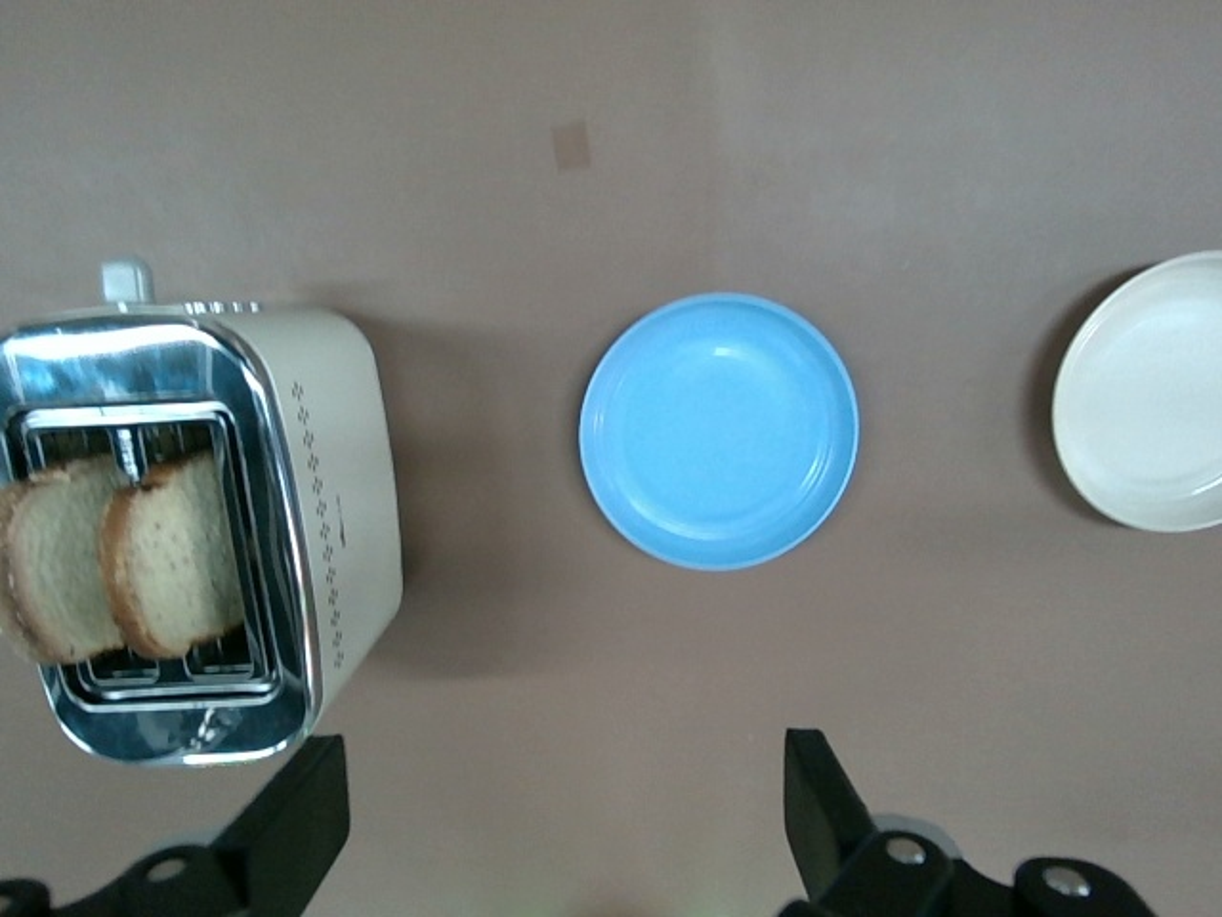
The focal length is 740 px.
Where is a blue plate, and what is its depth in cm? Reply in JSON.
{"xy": [718, 411], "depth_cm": 54.1}
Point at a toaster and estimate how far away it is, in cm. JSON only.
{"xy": [138, 383], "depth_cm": 36.2}
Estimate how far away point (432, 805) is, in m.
0.626
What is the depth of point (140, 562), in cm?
35.2
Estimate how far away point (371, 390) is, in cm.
50.9
